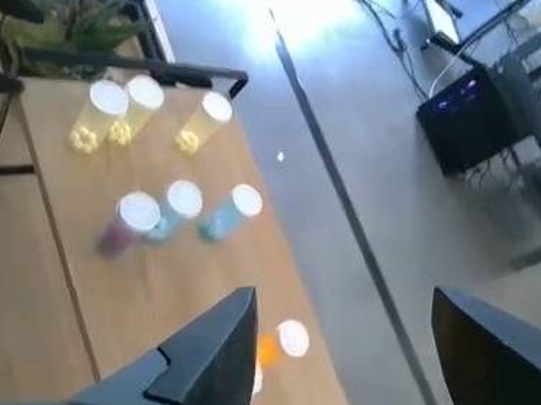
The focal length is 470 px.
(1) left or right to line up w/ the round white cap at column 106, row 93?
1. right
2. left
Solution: 2.
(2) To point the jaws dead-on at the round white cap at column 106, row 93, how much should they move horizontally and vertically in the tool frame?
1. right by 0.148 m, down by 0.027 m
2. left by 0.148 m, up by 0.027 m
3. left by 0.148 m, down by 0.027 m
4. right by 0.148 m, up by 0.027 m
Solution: 2.
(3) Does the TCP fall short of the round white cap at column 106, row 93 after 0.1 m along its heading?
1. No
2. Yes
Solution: 2.
